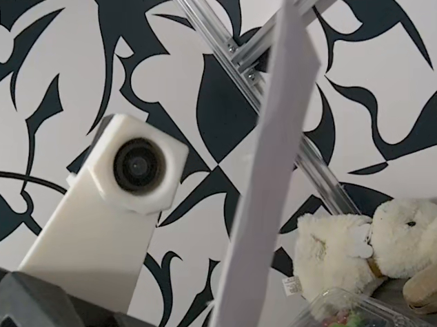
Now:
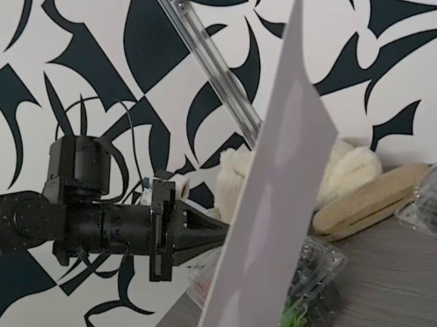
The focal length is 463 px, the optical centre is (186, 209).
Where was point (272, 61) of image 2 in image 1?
[346, 123]
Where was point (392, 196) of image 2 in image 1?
out of view
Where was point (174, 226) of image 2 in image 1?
hidden
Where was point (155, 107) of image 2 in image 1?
[229, 175]
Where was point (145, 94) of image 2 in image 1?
[218, 164]
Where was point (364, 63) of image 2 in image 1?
out of view
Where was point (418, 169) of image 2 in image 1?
out of view
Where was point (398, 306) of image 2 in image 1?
out of view
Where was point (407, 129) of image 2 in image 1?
out of view
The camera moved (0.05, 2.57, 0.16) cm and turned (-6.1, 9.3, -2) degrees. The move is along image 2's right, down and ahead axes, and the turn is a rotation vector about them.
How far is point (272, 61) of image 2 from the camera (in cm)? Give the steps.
Match in image 1: (346, 123)
Lens distortion: small, but non-square pixels can throw off triangulation
Depth by eye ~ 79.7 cm
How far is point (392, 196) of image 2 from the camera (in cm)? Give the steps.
Match in image 1: out of view, so can't triangulate
Depth by eye ~ 59.5 cm
